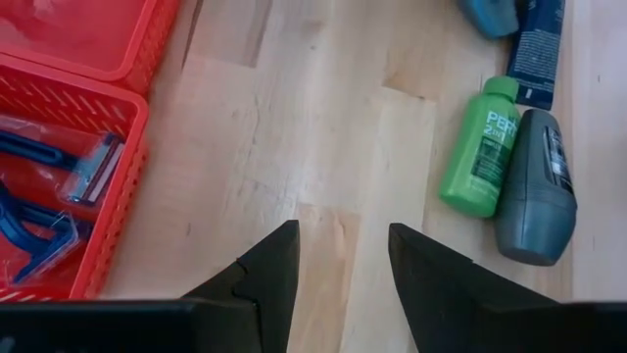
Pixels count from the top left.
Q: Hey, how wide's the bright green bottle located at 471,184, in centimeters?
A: 3 cm
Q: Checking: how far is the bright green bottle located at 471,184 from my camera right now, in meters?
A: 0.20 m
